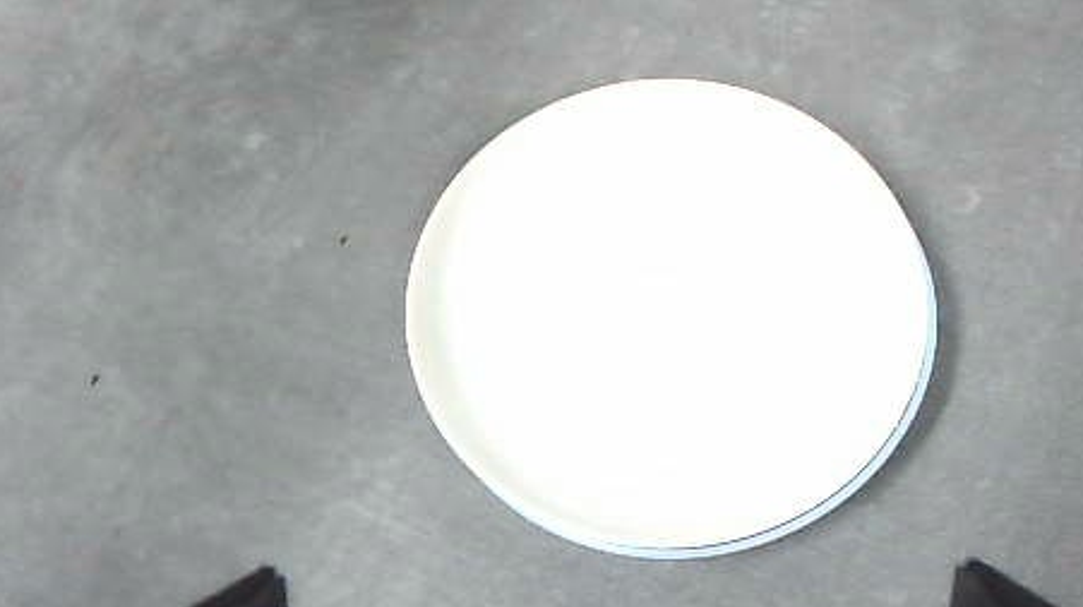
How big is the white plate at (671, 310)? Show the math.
True size: about 20.5 cm
Edge pixels: (495, 494), (846, 143)
Size in the image = sqrt((846 - 495)^2 + (494 - 143)^2) = 496 px
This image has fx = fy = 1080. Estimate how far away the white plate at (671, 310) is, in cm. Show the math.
Distance = focal length * true size / size in the image = 1080 * 20.5 / 496 = 44.6 cm
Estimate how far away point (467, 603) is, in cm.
40.9
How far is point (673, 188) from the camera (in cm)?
47.2
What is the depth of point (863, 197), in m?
0.445
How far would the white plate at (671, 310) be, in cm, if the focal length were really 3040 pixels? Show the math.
Distance = focal length * true size / size in the image = 3040 * 20.5 / 496 = 125.6 cm
